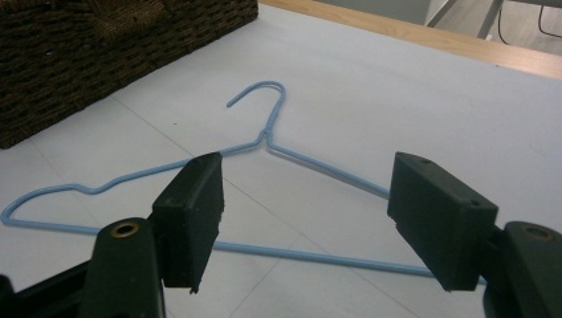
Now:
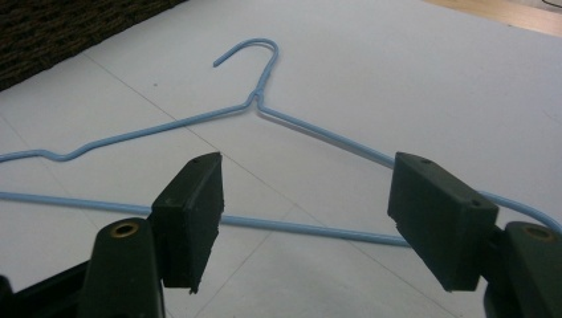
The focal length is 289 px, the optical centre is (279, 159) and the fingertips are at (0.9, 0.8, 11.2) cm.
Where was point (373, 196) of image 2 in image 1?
[374, 227]
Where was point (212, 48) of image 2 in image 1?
[226, 90]
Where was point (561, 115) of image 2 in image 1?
[546, 150]
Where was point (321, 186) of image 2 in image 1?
[326, 217]
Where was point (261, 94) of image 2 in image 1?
[270, 133]
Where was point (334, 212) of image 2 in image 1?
[338, 241]
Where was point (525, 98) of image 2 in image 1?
[513, 133]
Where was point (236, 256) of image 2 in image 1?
[248, 281]
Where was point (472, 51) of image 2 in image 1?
[463, 89]
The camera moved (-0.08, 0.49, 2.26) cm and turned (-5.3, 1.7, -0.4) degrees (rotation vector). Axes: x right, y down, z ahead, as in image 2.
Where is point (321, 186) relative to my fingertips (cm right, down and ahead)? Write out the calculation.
In image 1: (326, 217)
Lens distortion: small
Corrected for the turn = (326, 217) rotated by (5.3, -1.7, 0.4) degrees = (316, 190)
Shift in x = 316 - 321 = -5 px, too small to triangulate
Depth: about 19.3 cm
Right of the camera = (x - centre x) * depth / focal length = (321 - 279) * 19.3 / 289 = 2.8 cm
Down from the camera = (y - centre y) * depth / focal length = (186 - 159) * 19.3 / 289 = 1.8 cm
From the fingertips = (right, down, depth) - fingertips = (2.8, 1.8, 19.3) - (0.9, 0.8, 11.2) = (1.9, 1.0, 8.1) cm
Would closing now pinch that exact spot? no
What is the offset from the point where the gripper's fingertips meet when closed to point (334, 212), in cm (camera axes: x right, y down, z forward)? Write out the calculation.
In image 1: (338, 241)
Lens distortion: small
Corrected for the turn = (338, 241) rotated by (5.3, -1.7, 0.4) degrees = (327, 213)
Shift in x = 327 - 334 = -7 px, too small to triangulate
Depth: about 18.1 cm
Right of the camera = (x - centre x) * depth / focal length = (334 - 279) * 18.1 / 289 = 3.4 cm
Down from the camera = (y - centre y) * depth / focal length = (212 - 159) * 18.1 / 289 = 3.3 cm
From the fingertips = (right, down, depth) - fingertips = (3.4, 3.3, 18.1) - (0.9, 0.8, 11.2) = (2.5, 2.5, 6.9) cm
Would closing now pinch that exact spot? no
